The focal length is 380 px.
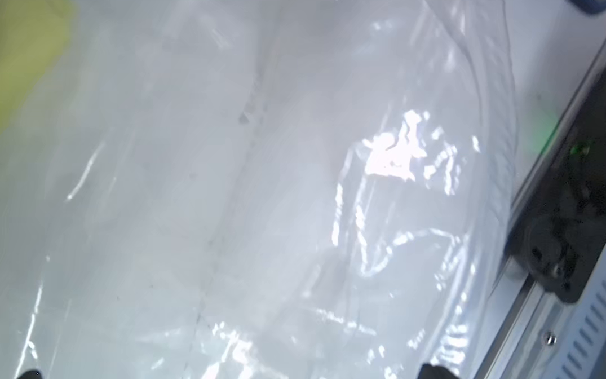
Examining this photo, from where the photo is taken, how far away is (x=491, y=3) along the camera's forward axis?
0.342 m

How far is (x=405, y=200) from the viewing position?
0.970 ft

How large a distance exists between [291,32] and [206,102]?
0.079 m

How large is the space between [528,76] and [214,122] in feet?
0.894

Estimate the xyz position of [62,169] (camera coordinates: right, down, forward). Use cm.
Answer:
(-13.9, -1.1, 19.9)

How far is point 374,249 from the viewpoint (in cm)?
28.3

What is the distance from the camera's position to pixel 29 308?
190mm

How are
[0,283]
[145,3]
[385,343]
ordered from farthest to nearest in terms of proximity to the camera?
[385,343], [145,3], [0,283]

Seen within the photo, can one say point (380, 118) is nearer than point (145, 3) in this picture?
No

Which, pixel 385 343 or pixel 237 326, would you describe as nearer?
pixel 237 326

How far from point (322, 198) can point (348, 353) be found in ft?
0.325

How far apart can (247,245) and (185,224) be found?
0.043 meters

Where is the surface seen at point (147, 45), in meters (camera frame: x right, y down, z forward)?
(-0.098, -0.085, 0.222)

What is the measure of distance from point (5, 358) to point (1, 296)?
0.031 m

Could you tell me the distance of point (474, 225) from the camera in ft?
1.048

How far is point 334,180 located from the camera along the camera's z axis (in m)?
0.272

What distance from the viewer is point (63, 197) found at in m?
0.199

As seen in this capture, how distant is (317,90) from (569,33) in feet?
0.829

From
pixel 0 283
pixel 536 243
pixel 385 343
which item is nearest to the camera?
pixel 0 283

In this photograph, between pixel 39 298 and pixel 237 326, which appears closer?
pixel 39 298

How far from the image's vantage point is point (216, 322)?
234mm

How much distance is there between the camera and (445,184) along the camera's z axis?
311 mm

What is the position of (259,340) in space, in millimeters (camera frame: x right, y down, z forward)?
(-30, 90, 245)
